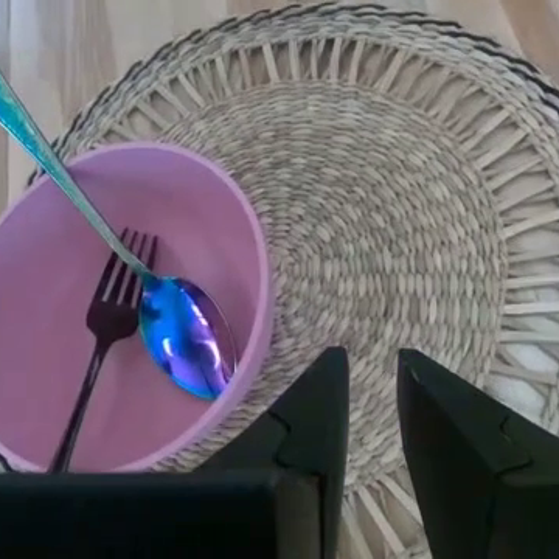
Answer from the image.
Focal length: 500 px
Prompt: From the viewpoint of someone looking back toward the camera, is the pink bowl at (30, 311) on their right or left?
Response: right

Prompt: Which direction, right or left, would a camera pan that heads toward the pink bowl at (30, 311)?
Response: left

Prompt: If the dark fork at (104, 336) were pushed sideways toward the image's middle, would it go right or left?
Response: right

